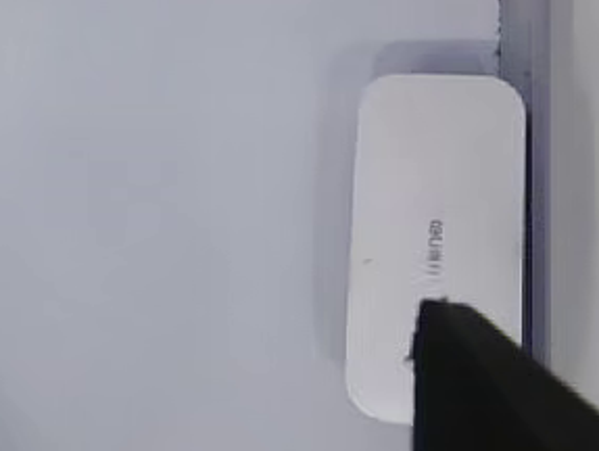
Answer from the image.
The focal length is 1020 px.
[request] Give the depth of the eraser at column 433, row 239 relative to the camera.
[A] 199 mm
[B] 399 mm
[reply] [B] 399 mm
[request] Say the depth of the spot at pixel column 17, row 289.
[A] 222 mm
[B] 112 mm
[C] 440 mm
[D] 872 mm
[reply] [C] 440 mm
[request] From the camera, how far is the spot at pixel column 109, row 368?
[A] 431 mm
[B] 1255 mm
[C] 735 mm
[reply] [A] 431 mm
